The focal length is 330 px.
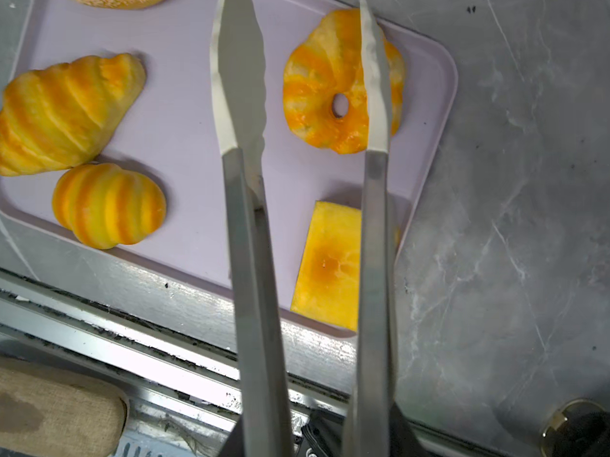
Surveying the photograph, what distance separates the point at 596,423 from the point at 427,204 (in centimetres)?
23.4

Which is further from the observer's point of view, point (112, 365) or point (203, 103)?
point (112, 365)

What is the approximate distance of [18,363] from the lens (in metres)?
0.305

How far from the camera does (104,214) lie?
27.2 centimetres

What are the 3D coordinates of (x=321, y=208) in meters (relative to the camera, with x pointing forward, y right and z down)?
(0.261, 0.015, -0.015)

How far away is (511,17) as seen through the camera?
0.957 ft

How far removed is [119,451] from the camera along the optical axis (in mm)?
328

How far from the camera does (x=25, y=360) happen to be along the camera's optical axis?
330 millimetres

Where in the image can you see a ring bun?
[315, 94]

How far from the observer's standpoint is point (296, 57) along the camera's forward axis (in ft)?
0.870

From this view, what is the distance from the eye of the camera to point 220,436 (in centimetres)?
32.3

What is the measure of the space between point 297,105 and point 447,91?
14.0cm

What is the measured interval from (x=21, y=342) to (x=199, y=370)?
6.87 inches

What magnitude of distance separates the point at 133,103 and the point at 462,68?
12.03 inches

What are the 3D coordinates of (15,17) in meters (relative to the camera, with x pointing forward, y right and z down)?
(0.312, -0.266, -0.182)

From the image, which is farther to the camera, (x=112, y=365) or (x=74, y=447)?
(x=112, y=365)

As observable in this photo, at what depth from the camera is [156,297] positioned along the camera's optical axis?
323mm

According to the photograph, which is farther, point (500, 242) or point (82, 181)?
point (500, 242)
